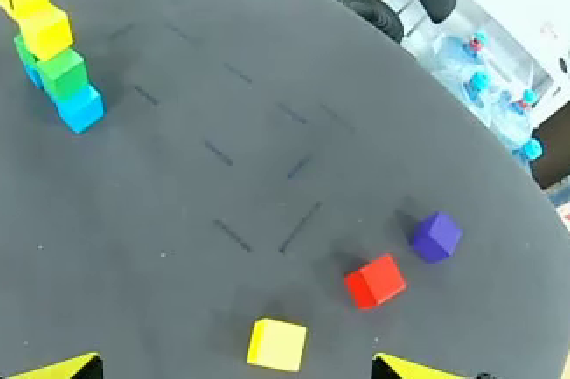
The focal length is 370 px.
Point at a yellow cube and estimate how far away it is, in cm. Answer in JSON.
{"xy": [277, 346], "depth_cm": 23.0}
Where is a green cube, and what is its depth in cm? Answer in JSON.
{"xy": [62, 72], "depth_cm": 23.4}
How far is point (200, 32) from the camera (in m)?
0.35
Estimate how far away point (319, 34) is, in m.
0.38
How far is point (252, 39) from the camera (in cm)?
35.8
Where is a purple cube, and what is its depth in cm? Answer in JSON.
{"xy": [436, 238], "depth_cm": 28.2}
